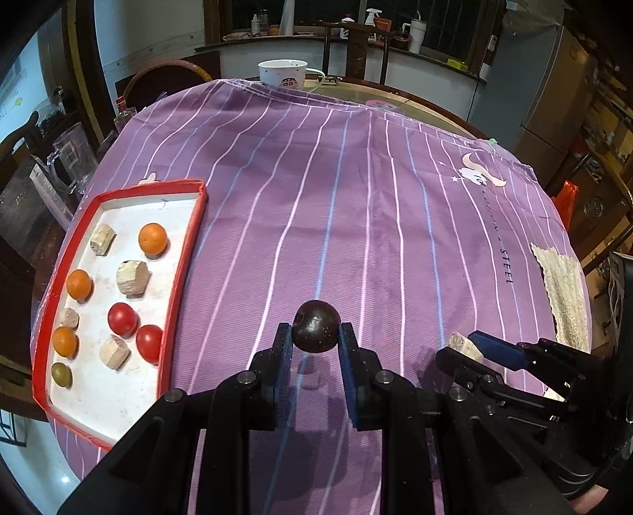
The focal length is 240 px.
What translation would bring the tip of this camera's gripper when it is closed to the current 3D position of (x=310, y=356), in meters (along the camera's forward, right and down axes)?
(0.062, -0.004, 0.038)

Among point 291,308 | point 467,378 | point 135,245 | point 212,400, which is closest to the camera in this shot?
point 212,400

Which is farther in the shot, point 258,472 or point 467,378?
point 258,472

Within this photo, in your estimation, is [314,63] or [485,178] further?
[314,63]

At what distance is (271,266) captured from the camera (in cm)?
23.5

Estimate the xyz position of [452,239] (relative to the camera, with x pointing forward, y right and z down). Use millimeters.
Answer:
(274, 174, -37)

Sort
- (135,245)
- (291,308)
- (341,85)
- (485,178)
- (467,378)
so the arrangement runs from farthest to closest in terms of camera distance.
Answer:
1. (341,85)
2. (485,178)
3. (135,245)
4. (291,308)
5. (467,378)

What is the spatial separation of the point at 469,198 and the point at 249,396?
1.296 feet

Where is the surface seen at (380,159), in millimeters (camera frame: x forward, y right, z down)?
(336, 99, -167)

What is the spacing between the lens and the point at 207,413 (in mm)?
64

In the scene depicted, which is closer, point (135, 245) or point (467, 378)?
point (467, 378)

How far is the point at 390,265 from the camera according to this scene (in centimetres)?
24.6

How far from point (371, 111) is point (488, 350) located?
491 millimetres

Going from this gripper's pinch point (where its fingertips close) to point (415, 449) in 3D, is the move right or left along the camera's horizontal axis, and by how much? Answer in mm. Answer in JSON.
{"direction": "right", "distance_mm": 26}

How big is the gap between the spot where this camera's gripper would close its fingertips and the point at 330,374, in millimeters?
76

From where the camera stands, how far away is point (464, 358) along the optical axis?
123 mm

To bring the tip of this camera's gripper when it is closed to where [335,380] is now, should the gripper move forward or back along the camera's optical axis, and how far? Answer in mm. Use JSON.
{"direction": "forward", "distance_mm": 52}

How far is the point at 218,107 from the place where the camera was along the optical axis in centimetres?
38.2

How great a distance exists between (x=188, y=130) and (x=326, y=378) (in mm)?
437

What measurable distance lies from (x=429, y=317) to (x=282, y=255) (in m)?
0.160

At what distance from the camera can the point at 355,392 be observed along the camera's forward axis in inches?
2.85

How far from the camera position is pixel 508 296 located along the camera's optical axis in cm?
23.8

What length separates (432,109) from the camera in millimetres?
673

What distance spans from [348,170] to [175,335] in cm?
29.8

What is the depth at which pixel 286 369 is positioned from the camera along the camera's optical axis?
93 mm

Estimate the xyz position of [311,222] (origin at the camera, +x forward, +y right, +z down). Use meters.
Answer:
(0.266, -0.004, -0.051)

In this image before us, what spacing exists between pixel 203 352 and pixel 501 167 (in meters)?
0.637
